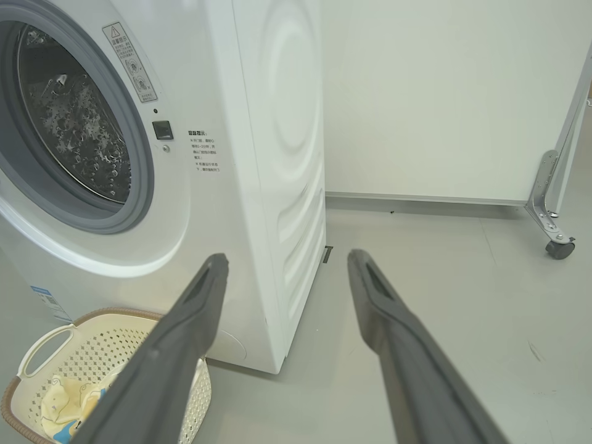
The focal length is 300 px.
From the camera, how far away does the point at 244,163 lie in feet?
1.156

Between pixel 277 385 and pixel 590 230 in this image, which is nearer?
pixel 277 385

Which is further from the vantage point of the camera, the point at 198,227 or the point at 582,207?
the point at 582,207

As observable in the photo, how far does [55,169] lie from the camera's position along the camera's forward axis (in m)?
0.523

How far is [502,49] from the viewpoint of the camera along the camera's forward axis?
745 mm

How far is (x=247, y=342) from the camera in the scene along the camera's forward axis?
0.527 metres

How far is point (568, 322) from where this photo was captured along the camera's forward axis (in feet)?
2.095

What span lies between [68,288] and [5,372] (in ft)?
0.841

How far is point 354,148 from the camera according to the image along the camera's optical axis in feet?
3.140

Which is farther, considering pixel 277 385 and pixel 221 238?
pixel 277 385

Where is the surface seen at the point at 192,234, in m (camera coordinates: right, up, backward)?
(-0.142, -0.018, -0.415)

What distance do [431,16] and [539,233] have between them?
67.6 cm

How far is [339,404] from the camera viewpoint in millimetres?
535

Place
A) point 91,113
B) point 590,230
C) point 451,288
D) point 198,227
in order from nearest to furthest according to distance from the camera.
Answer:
point 198,227 < point 91,113 < point 451,288 < point 590,230

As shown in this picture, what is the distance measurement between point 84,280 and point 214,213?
0.373 meters

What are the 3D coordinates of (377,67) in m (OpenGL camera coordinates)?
(0.220, 0.416, -0.825)

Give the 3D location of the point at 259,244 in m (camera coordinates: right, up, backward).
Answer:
(-0.050, -0.031, -0.417)

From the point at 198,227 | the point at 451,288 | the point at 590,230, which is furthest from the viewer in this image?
the point at 590,230

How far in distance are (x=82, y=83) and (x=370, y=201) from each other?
35.75 inches

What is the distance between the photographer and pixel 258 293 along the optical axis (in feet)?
1.461

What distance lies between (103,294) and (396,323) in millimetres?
643

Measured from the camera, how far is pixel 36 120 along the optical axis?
1.652 ft

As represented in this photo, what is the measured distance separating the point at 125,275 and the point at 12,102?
0.331 m
